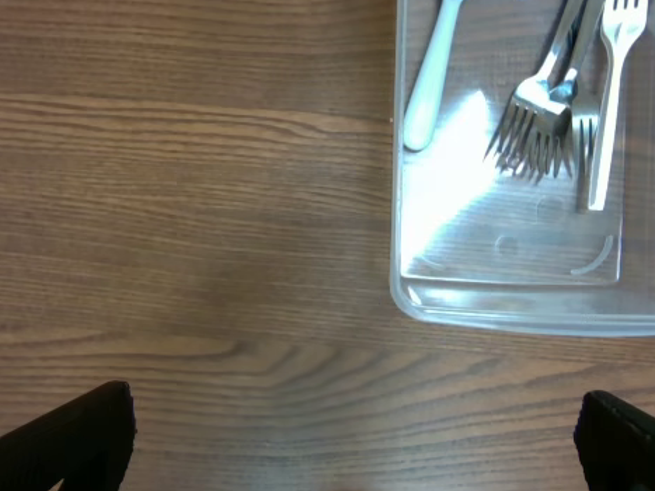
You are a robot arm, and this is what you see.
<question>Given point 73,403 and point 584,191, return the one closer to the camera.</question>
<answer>point 73,403</answer>
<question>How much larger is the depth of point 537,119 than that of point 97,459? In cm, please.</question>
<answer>approx. 21.8 cm</answer>
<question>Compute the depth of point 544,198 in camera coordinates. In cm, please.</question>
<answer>approx. 30.9 cm</answer>
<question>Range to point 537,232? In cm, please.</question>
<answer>approx. 31.0 cm</answer>
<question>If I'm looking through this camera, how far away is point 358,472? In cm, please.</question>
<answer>approx. 31.6 cm</answer>
